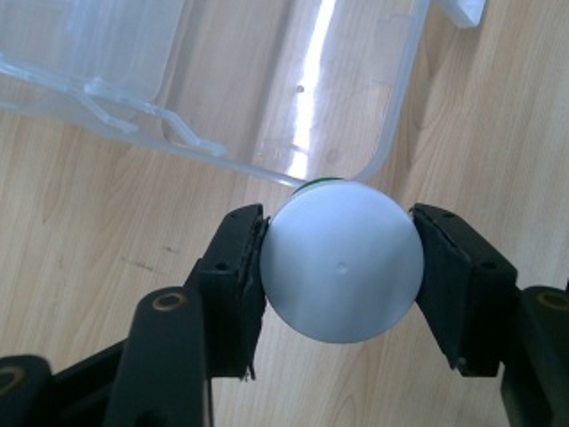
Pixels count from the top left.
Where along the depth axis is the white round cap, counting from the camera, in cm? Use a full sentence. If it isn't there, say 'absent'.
Relative to the camera, the white round cap sits at a depth of 9.0cm.

